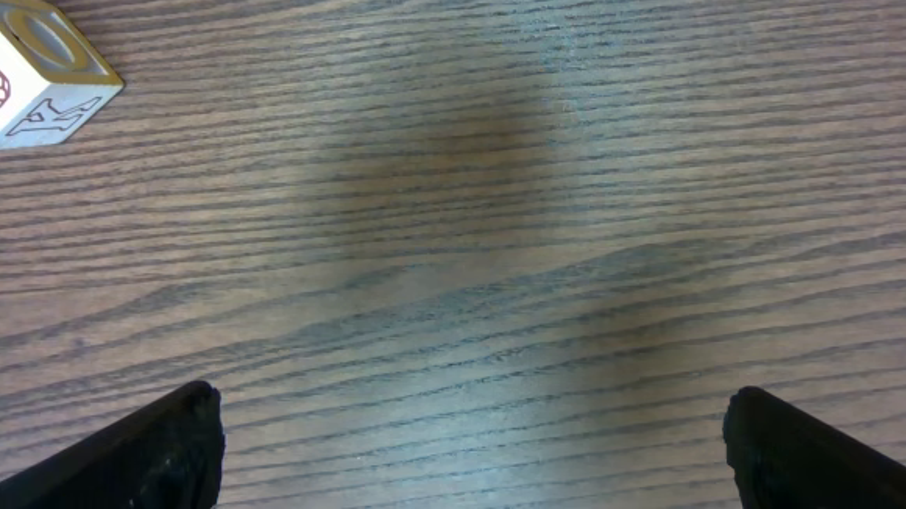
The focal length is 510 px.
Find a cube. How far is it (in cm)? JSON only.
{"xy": [55, 81], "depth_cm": 13.1}
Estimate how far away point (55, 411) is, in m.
0.183
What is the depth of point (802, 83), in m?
0.151
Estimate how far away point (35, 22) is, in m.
0.138
